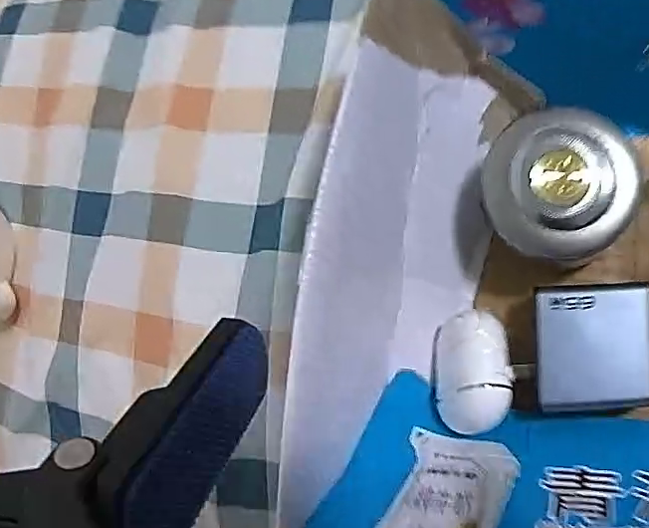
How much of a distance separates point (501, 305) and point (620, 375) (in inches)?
2.82

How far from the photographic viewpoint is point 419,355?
284 millimetres

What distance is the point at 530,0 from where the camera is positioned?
0.23 metres

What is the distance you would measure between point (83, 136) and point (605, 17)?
1.120 feet

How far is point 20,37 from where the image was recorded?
1.442ft

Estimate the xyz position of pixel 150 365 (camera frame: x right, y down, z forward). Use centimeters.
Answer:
(-10.6, 6.2, 35.5)

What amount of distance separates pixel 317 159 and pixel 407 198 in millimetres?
84

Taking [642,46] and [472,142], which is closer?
[642,46]

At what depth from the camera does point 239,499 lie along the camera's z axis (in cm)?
32.5

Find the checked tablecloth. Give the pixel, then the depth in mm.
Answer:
[112,82], 399 mm

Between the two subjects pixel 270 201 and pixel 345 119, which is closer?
pixel 345 119

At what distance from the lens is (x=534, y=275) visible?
0.29 metres

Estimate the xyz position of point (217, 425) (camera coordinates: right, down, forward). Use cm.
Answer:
(-2.1, 3.0, 10.9)

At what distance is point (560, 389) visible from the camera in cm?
24.6

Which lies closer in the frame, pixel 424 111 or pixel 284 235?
pixel 424 111

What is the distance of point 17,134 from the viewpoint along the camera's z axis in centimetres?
42.5

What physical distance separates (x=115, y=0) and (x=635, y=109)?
36.7cm

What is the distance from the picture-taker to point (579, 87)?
267 mm
